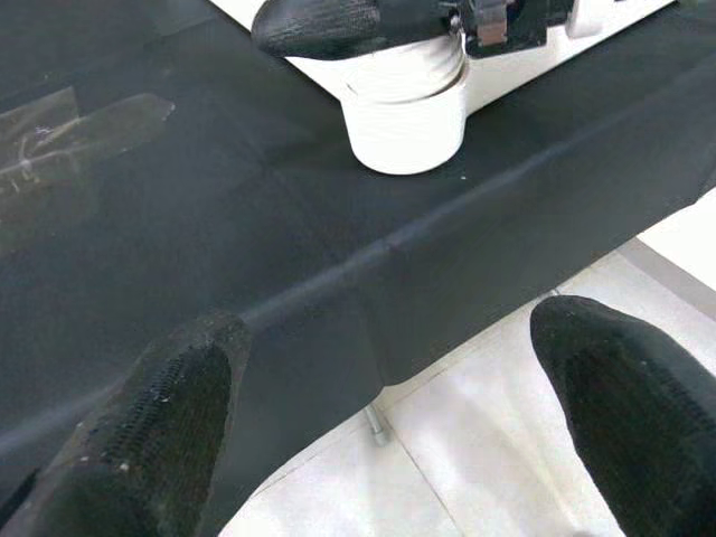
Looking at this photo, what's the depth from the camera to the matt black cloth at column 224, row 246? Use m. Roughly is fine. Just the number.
0.28

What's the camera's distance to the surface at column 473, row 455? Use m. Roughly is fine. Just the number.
0.81

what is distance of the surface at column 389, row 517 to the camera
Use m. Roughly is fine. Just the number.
0.77

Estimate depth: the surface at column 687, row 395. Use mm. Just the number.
63

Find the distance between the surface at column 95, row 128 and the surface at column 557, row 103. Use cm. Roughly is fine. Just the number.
36

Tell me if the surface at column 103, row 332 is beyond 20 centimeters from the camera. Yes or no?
Yes.

